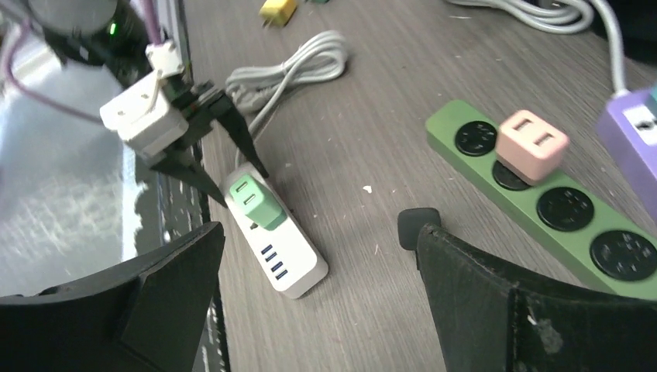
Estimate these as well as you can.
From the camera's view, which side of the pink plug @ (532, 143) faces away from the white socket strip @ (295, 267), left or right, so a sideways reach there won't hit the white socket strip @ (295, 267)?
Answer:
right
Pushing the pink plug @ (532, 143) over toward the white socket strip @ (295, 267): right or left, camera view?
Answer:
left
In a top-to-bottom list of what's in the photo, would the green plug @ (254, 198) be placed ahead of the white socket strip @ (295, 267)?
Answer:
yes
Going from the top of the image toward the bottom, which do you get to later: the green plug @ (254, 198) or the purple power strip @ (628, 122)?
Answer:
the green plug
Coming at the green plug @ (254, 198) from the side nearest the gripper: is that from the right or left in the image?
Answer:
right
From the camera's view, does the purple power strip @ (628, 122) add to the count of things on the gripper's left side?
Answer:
no
